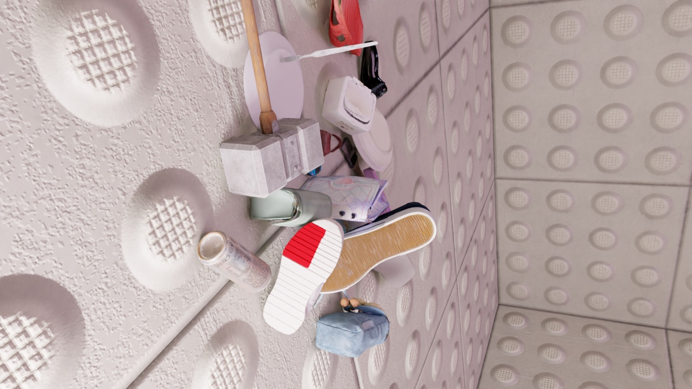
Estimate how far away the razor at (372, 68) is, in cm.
118.8
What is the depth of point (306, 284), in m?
0.84
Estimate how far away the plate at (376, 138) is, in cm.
118.0
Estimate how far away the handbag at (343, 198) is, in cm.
97.4
